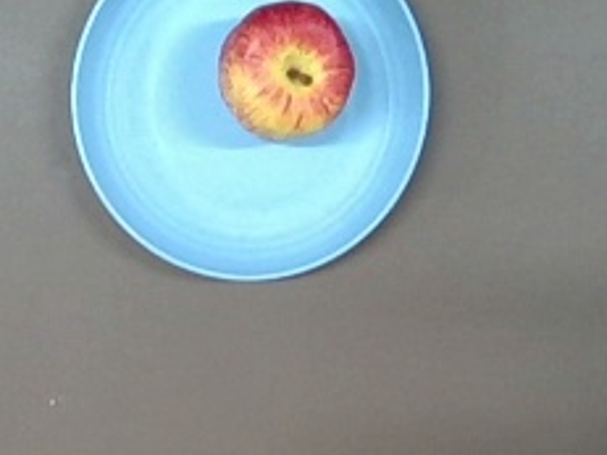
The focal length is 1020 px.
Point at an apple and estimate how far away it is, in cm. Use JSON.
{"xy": [290, 67], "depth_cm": 52.5}
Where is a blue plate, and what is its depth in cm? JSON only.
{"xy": [224, 201], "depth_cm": 59.4}
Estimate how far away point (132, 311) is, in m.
0.62
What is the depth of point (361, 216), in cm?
58.4
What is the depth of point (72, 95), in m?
0.57
